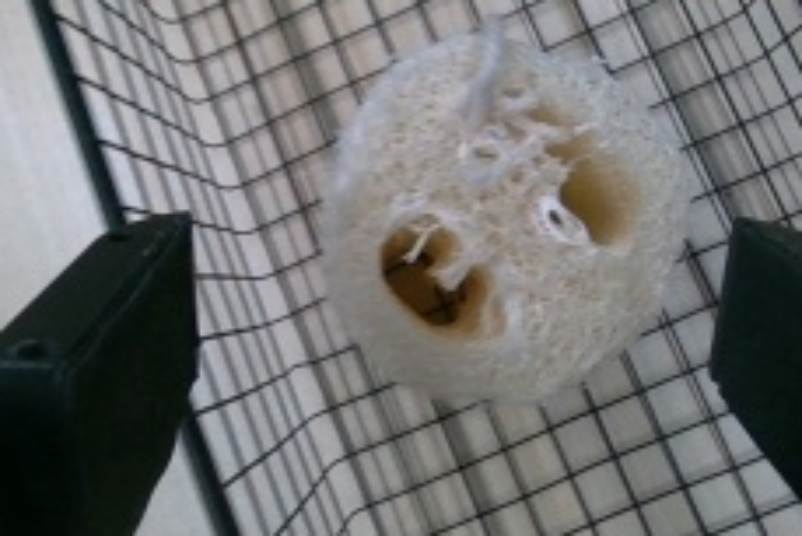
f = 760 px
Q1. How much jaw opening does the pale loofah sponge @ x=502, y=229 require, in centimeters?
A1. 5.7

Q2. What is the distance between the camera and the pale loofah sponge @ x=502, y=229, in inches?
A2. 4.9

